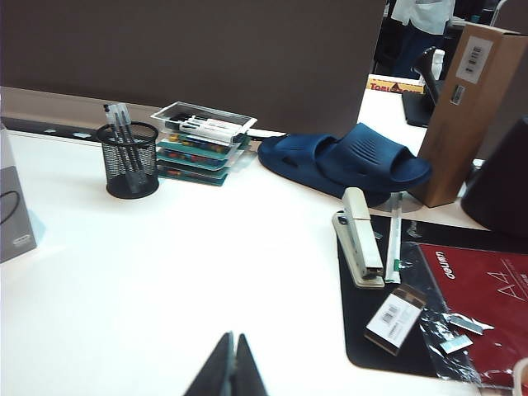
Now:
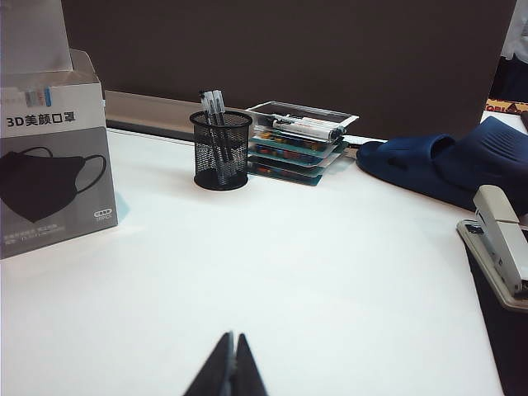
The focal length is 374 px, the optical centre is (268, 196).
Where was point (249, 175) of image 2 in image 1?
[160, 179]
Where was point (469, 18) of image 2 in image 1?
[346, 30]
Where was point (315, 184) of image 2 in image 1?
[221, 184]
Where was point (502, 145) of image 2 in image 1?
[366, 149]
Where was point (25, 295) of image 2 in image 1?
out of view
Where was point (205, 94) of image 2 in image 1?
[110, 107]
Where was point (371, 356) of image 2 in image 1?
[258, 340]
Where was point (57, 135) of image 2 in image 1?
out of view
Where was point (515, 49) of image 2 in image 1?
[410, 15]
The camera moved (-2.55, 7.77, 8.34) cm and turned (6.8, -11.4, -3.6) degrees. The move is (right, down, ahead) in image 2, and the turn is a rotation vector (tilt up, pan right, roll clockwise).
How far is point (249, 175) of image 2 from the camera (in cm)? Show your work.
Same point in image 1: (160, 179)
Lens distortion: small
Corrected for the turn = (160, 179) rotated by (-6.8, 11.4, 3.6) degrees = (237, 219)
Parallax in y = 219 - 175 = 44 px
Pixels from centre = 219 - 196 = 23 px
Depth = (focal length * move down - pixels from centre * move ahead) / parallax = (374 * 7.77 - 23 * 8.34) / 44 = (2905.98 - 191.82) / 44 = 2714.16 / 44 = 61.7 cm
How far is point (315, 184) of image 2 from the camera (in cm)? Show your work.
Same point in image 1: (221, 184)
Lens distortion: small
Corrected for the turn = (221, 184) rotated by (-6.8, 11.4, 3.6) degrees = (295, 228)
Parallax in y = 228 - 184 = 44 px
Pixels from centre = 228 - 196 = 32 px
Depth = (focal length * move down - pixels from centre * move ahead) / parallax = (374 * 7.77 - 32 * 8.34) / 44 = (2905.98 - 266.88) / 44 = 2639.1 / 44 = 60.0 cm
